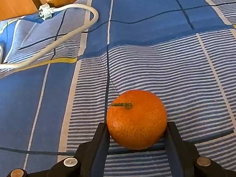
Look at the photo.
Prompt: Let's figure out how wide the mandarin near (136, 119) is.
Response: approx. 3.9 cm

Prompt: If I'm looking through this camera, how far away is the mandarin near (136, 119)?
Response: approx. 10.4 cm

